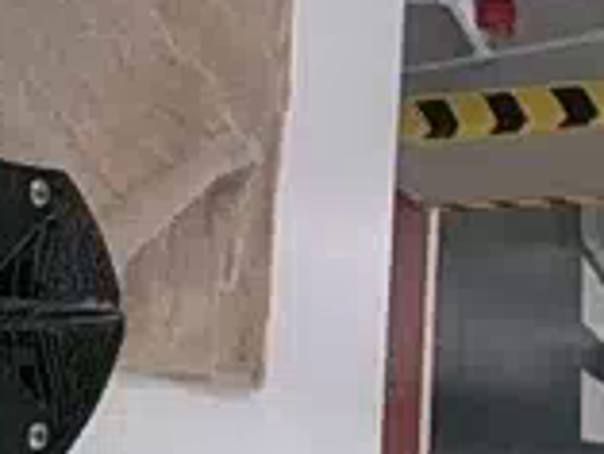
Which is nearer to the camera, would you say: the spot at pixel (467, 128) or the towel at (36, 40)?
towel at (36, 40)
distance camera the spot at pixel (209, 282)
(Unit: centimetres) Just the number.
40.1
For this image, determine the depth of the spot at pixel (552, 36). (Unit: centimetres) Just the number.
215.3
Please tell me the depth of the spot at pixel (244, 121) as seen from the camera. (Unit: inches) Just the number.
17.3
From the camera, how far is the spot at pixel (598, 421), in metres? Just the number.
6.940
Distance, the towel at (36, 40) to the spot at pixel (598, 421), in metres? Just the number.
7.348
